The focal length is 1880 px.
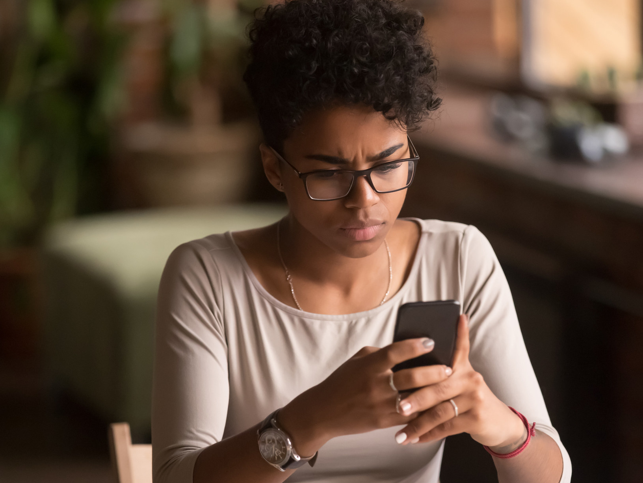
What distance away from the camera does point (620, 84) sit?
5.78 meters

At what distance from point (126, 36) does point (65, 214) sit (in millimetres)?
942

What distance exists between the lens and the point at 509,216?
5.48m

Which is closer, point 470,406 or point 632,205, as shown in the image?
point 470,406

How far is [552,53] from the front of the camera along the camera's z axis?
687 centimetres

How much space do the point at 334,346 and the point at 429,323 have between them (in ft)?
2.18

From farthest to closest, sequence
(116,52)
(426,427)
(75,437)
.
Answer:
(116,52)
(75,437)
(426,427)

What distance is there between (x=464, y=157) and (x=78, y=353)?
1.41 m

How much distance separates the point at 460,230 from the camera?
2.73 m

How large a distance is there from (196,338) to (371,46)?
1.52 ft

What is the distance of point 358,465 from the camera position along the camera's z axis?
2547mm

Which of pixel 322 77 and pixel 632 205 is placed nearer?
pixel 322 77

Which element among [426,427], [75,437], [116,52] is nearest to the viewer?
[426,427]

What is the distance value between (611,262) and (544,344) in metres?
0.37

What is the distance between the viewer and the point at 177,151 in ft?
24.5

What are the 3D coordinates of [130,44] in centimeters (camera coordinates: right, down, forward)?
(-76, -78, 748)

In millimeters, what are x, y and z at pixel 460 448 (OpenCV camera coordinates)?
(243, 362, 3281)

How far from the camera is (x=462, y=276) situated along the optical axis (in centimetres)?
264

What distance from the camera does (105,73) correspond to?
7.30 metres

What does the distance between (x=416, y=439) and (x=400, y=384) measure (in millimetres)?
97

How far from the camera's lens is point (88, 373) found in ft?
19.6

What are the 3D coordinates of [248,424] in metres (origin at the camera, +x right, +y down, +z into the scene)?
(-0.10, 0.25, 2.54)

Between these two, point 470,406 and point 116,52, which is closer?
point 470,406
